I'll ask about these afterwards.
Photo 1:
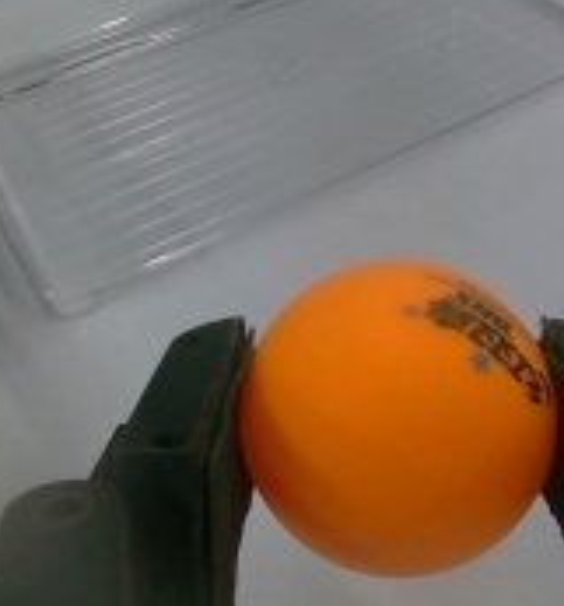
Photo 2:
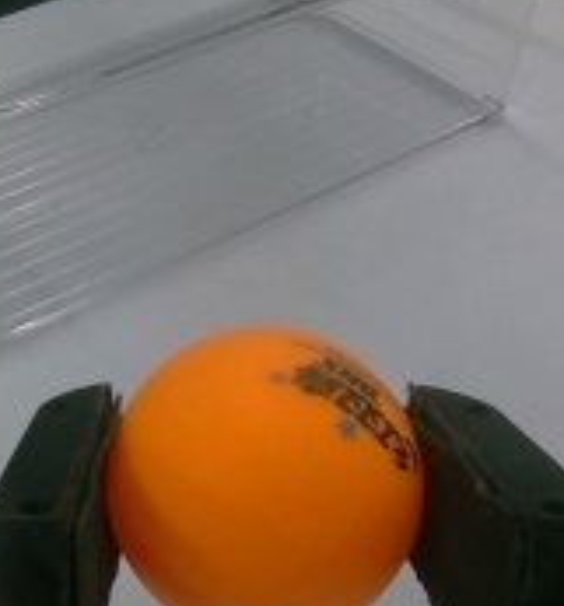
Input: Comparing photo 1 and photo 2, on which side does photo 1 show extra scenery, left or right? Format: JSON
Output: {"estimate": "left"}
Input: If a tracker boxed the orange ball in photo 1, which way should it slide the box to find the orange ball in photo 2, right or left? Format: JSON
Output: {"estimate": "left"}
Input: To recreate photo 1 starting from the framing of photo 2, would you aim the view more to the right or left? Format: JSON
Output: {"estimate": "left"}
